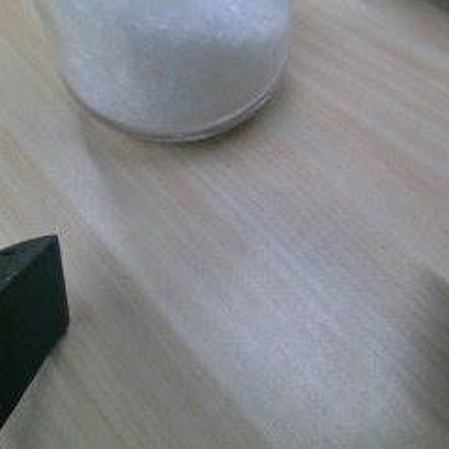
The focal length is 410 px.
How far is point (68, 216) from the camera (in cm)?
15.2
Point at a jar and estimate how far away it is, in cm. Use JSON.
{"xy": [173, 64], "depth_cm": 12.7}
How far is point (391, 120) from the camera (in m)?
0.173
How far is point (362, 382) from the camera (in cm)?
12.5
